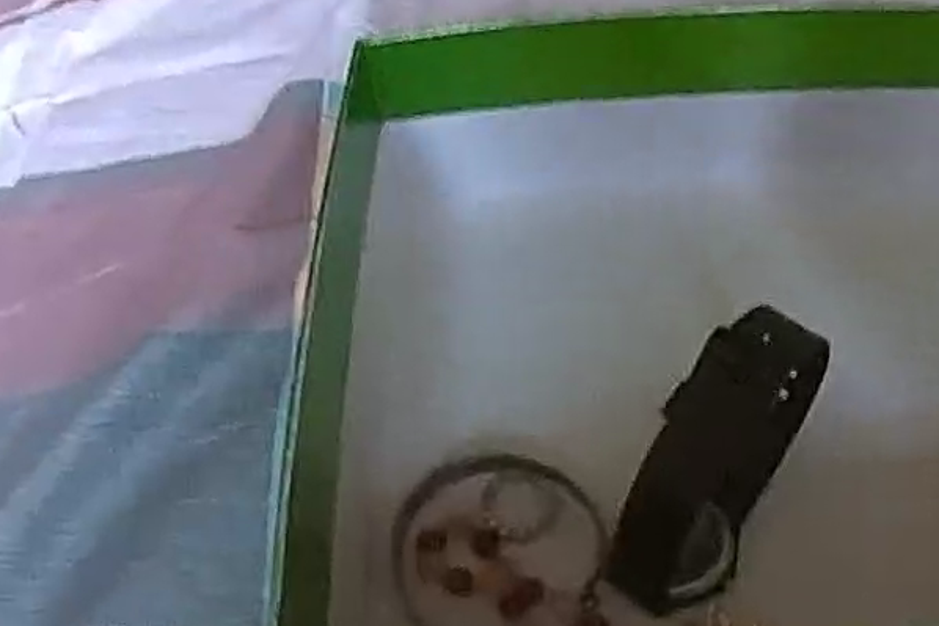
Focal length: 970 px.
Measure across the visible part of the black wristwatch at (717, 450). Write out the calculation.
True size: about 8.3 cm
Edges: (644, 612), (780, 313)
Size in the image = sqrt((780 - 644)^2 + (612 - 313)^2) = 328 px
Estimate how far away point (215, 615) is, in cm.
25.5
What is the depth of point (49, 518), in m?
0.265
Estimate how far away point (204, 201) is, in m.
0.354
